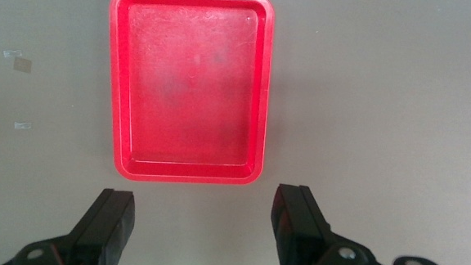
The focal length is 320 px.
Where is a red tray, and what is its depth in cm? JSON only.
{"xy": [192, 83], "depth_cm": 55.9}
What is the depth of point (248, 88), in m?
0.56
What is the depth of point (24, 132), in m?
0.58
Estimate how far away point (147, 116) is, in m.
0.57
